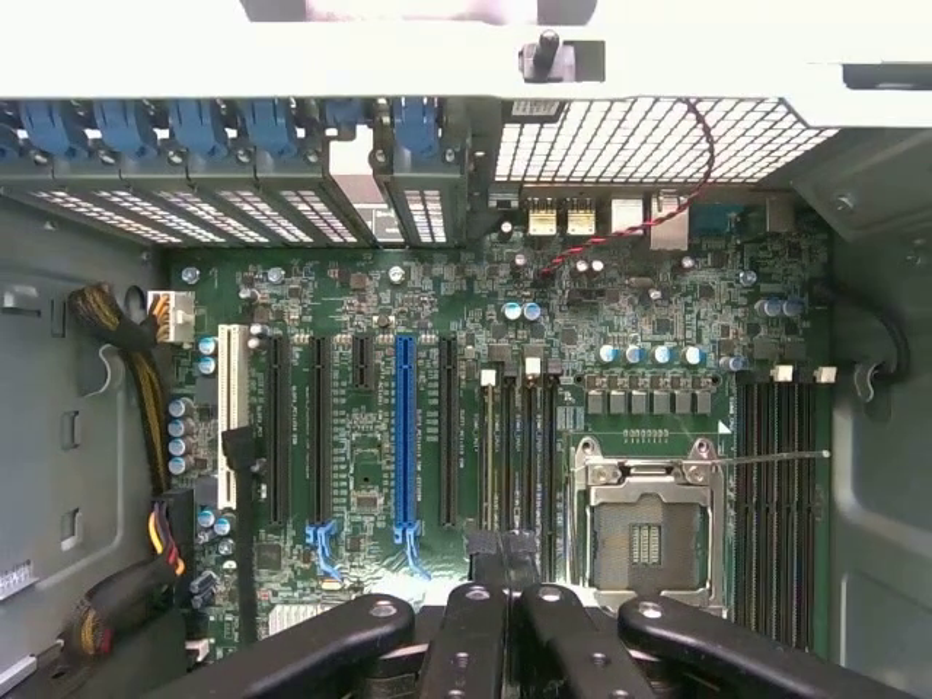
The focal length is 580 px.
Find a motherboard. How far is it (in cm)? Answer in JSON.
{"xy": [431, 396], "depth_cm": 27.8}
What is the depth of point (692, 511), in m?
0.275
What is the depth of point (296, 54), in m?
0.127
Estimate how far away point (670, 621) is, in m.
0.094
